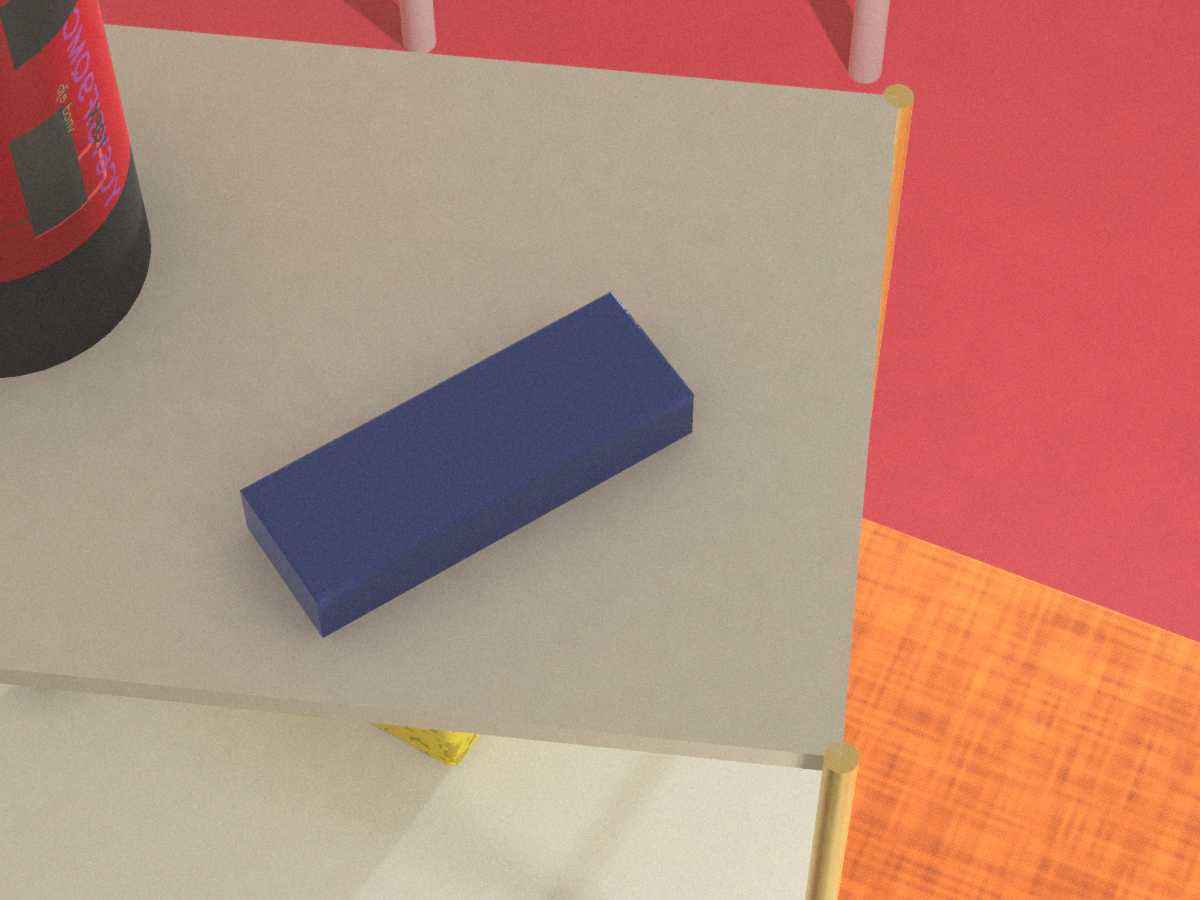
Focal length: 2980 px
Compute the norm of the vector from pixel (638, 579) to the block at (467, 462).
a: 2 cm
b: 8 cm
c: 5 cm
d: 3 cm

c

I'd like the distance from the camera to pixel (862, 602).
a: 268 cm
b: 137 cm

b

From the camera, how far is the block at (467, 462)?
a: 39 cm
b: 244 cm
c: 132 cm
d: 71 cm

d

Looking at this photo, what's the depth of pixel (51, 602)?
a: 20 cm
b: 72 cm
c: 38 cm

b

